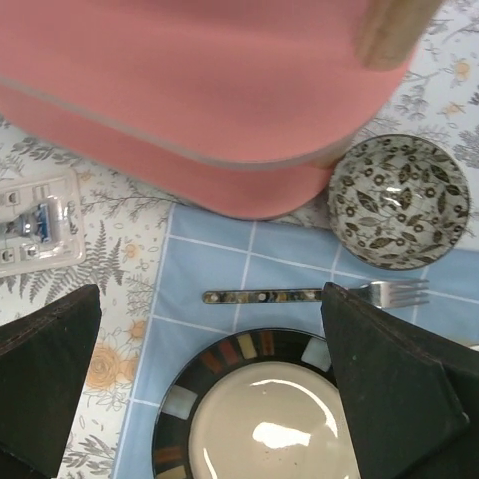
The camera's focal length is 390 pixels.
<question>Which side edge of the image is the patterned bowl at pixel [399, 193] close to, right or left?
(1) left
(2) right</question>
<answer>(2)</answer>
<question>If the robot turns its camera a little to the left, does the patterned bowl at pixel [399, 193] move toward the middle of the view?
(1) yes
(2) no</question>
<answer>(2)</answer>
